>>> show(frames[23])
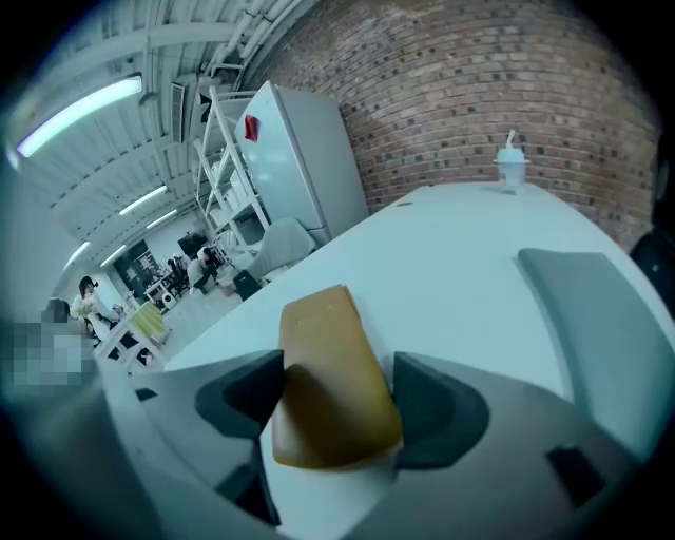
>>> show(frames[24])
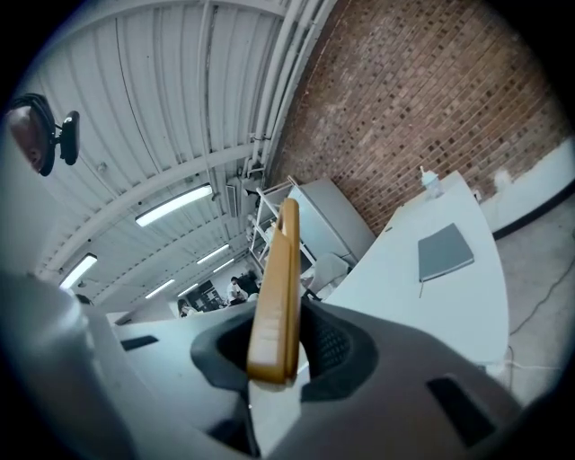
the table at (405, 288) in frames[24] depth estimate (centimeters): 29.5
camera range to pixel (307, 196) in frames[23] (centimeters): 79.5
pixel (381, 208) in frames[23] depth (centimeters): 122.4
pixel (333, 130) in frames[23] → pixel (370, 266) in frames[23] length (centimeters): 110.3
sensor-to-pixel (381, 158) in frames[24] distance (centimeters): 108.2
